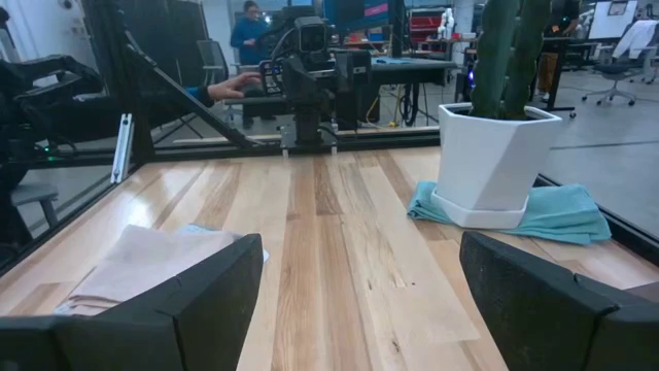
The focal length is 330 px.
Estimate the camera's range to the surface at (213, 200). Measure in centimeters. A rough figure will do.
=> 54 cm
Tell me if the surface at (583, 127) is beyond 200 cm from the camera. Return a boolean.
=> true
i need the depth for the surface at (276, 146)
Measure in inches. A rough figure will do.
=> 29 in
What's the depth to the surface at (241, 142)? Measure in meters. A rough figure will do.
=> 0.73 m
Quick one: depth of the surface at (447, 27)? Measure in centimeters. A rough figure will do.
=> 483 cm
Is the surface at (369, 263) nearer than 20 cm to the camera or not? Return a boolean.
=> false
